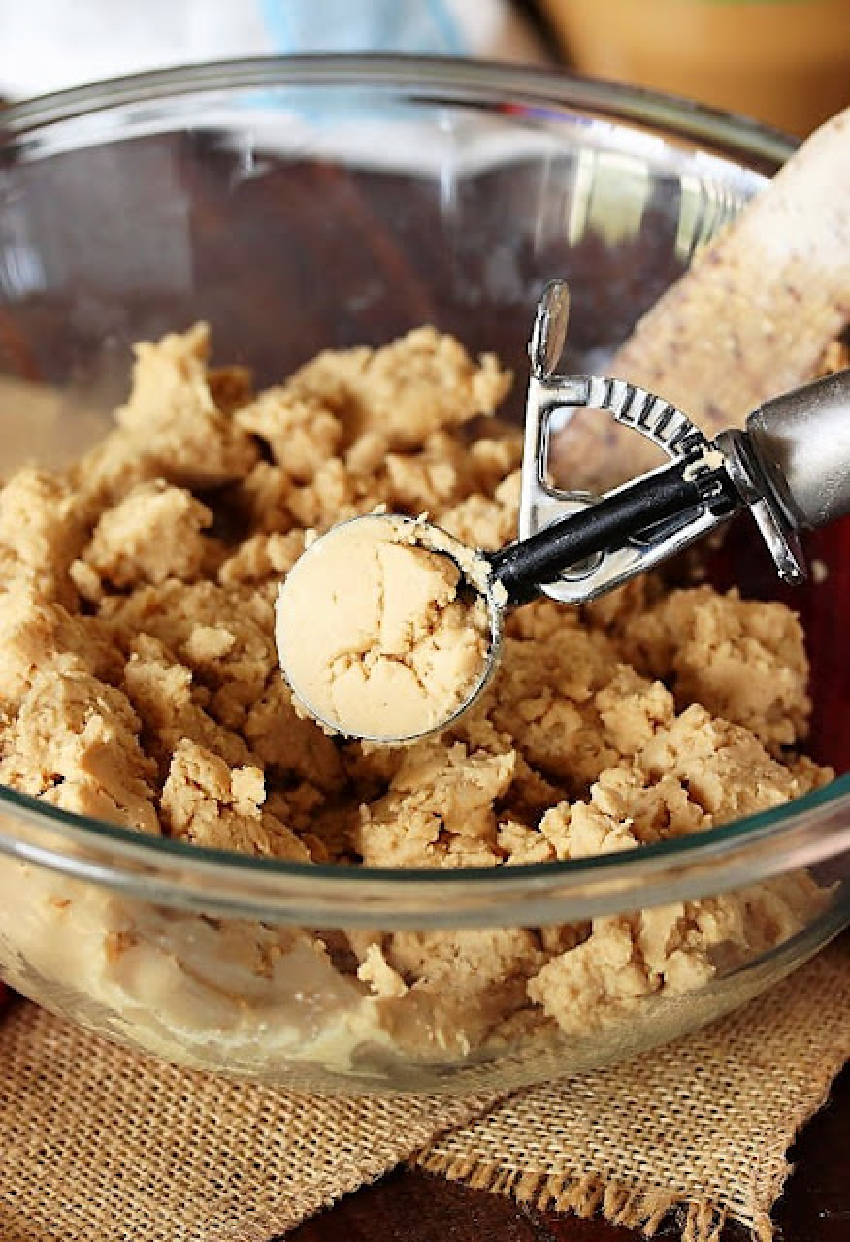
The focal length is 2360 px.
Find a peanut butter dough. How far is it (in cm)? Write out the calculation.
Location: (381, 631)
Edge pixels: (340, 526), (420, 734)
Size in pixels = √((420 - 340)² + (734 - 526)²) = 223 px
Real size ≈ 3.9 cm
Depth = focal length · real size / size in pixels = 2360 · 3.9 / 223 = 41.3 cm
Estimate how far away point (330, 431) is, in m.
0.486
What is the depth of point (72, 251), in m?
0.532
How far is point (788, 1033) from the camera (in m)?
0.437
